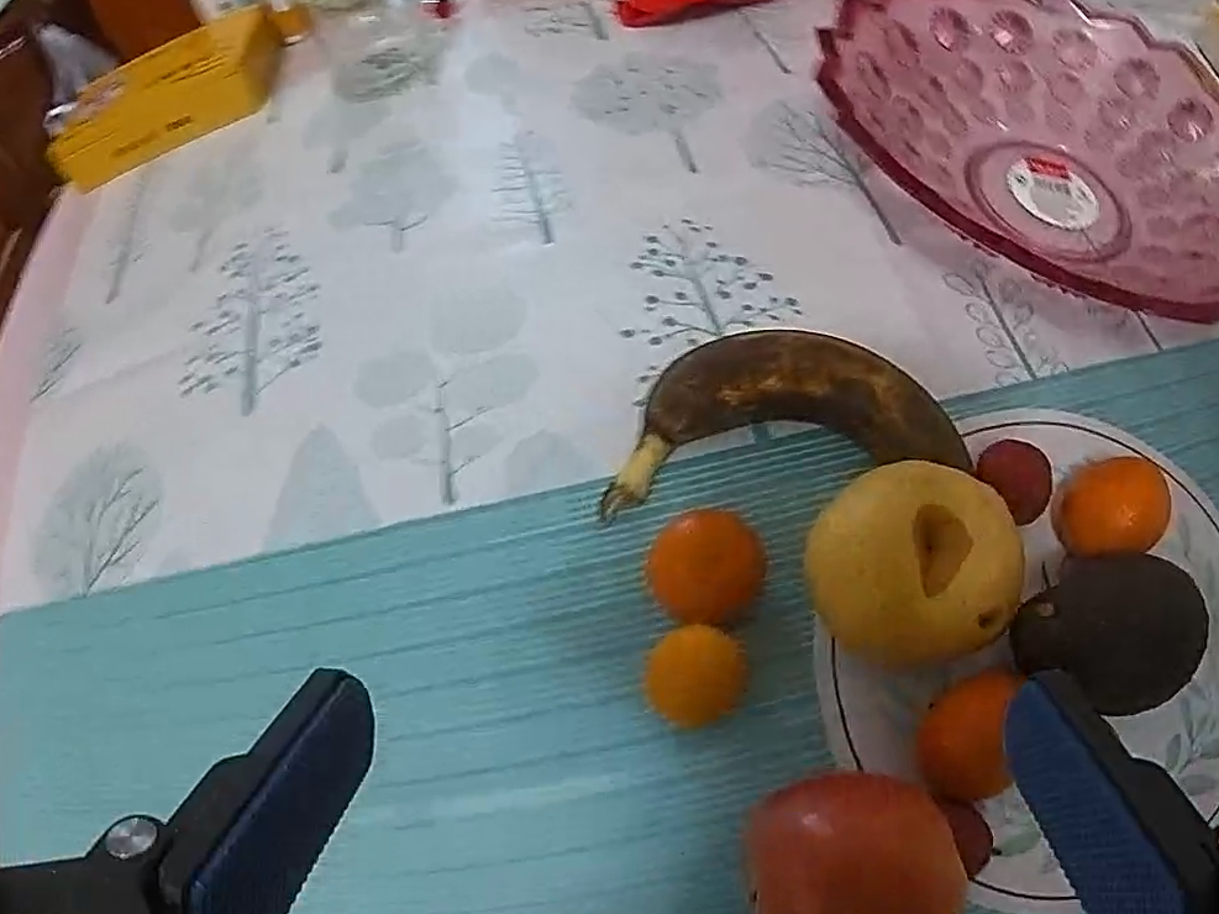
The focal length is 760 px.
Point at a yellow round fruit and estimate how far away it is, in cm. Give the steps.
Location: (694, 676)
Endpoints: (645, 676), (747, 676)
Span in pixels = 747 - 645 = 102 px
Real span ≈ 3.4 cm
Depth = focal length × real span / span in pixels = 760 × 3.4 / 102 = 25.3 cm
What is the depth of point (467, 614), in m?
0.276
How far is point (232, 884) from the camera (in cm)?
6.5
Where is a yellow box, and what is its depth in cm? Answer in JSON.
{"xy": [214, 74], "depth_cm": 41.0}
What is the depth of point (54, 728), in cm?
25.1
